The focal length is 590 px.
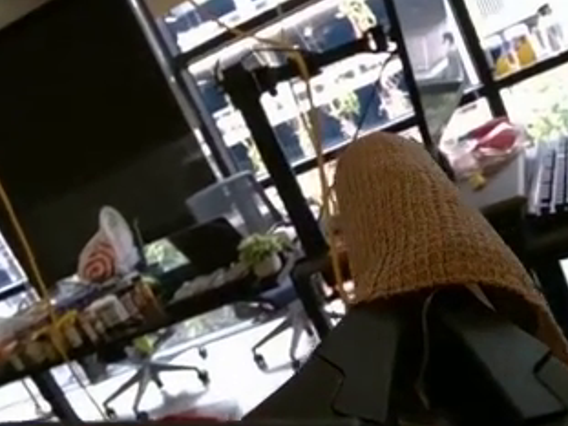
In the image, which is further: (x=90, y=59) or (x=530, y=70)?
(x=90, y=59)

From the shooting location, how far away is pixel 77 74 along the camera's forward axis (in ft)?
11.725

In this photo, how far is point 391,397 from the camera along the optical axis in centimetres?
6.5

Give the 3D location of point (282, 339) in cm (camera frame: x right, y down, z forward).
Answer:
(-0.1, 74.2, 348.3)

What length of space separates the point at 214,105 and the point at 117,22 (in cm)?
70.7

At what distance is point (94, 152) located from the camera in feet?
11.921

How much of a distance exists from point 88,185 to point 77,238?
33.9 centimetres

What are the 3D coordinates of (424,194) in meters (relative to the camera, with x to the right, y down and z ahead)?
(0.029, -0.004, 0.121)

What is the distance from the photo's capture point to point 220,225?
2450 millimetres

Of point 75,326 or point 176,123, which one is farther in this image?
point 176,123

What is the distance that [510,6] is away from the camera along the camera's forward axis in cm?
303.8

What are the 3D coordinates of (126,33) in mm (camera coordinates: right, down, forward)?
(-885, -1022, 3478)

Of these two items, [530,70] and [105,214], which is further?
[105,214]

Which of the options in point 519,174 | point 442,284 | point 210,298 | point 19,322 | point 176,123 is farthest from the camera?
point 176,123

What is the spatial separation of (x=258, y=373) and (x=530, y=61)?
229.9 cm

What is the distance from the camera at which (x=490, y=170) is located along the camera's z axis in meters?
1.141

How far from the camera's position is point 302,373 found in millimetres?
70

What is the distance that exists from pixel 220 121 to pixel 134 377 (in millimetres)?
1601

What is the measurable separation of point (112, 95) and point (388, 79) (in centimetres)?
161.0

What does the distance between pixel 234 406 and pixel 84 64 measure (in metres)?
2.120

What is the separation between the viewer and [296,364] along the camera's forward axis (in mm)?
3316

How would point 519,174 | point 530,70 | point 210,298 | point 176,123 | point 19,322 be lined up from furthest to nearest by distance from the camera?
point 176,123 → point 530,70 → point 19,322 → point 210,298 → point 519,174

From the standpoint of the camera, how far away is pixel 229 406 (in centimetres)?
318.6
